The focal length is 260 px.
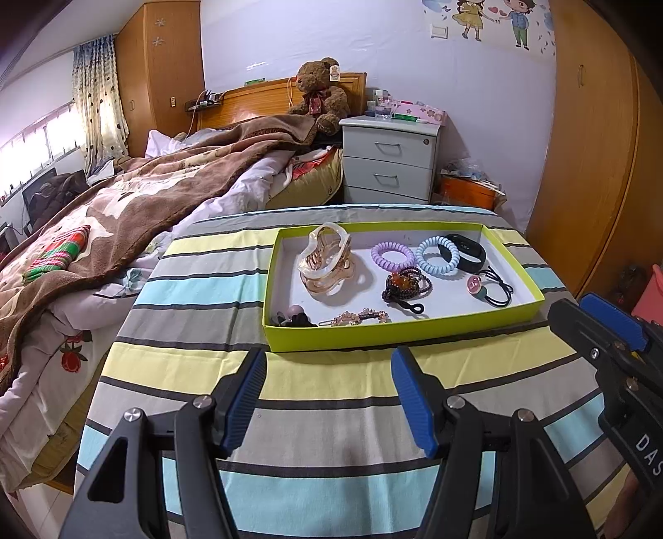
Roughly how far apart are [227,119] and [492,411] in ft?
6.979

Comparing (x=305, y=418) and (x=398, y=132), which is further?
(x=398, y=132)

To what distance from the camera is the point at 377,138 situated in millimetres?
874

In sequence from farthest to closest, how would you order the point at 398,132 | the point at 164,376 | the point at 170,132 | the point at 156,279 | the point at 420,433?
the point at 170,132 > the point at 398,132 > the point at 156,279 > the point at 164,376 > the point at 420,433

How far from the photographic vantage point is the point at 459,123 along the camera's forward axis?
3.303 feet

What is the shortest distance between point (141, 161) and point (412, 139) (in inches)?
66.52

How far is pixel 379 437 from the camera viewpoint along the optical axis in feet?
0.491

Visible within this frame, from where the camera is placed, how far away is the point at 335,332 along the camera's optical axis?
186 millimetres

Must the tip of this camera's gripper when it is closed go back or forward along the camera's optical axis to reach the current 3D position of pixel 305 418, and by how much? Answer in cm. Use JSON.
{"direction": "forward", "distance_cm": 3.2}

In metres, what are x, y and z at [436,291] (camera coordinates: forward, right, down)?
(0.249, 0.113, 0.006)

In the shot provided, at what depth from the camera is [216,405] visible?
0.073 meters

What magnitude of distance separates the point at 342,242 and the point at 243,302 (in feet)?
0.388

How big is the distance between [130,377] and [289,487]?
17.6cm

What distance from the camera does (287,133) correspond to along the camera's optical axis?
92.9 cm

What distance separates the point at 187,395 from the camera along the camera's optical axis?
0.171 meters

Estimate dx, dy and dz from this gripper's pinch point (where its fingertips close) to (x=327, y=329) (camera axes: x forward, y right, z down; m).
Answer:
(0.053, 0.000, -0.003)

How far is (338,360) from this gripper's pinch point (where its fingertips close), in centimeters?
7.3

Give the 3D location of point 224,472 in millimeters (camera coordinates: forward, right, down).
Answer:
(128, -70, 127)

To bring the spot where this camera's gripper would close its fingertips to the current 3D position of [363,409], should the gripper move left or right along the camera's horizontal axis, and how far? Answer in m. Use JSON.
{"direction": "right", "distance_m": 0.026}

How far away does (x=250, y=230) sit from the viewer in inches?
14.02

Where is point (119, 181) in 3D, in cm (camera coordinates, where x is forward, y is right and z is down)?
(107.3, -127.6, -63.4)

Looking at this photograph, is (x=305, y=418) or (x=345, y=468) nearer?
(x=345, y=468)

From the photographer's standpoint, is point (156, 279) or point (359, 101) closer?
point (156, 279)

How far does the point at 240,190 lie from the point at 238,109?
1391mm

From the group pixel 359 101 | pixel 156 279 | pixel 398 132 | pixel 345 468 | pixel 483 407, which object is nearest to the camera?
pixel 345 468

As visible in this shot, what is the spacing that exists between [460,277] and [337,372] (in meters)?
0.179

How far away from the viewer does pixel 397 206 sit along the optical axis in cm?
39.6
